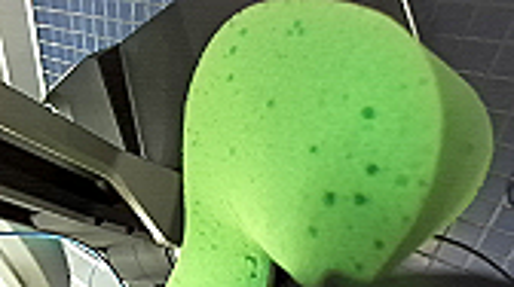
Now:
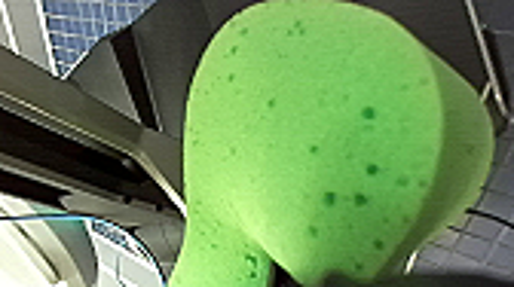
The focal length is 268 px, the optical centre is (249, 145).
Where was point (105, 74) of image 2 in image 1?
[90, 91]
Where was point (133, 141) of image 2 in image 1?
[105, 163]
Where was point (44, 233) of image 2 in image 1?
[16, 248]
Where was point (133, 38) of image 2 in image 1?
[120, 58]
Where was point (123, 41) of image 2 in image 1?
[111, 59]
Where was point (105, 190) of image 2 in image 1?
[75, 212]
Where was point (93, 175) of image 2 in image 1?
[63, 197]
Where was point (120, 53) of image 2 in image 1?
[106, 71]
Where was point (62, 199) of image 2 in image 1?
[34, 219]
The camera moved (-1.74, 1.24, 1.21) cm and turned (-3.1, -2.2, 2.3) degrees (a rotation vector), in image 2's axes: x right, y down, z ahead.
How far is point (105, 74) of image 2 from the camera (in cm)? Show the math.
Match in image 1: (90, 91)
Lens distortion: small
Without the rotation = (90, 91) rotated by (3.1, 2.2, -2.3) degrees = (100, 83)
Shift in y = 83 - 74 = 9 px, too small to triangulate
Depth by eye ≈ 45.4 cm
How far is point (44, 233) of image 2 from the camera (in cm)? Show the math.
Match in image 1: (16, 248)
Lens distortion: small
Without the rotation = (16, 248) rotated by (3.1, 2.2, -2.3) degrees = (41, 237)
Shift in y = 237 - 233 = 4 px, too small to triangulate
Depth by eye ≈ 54.5 cm
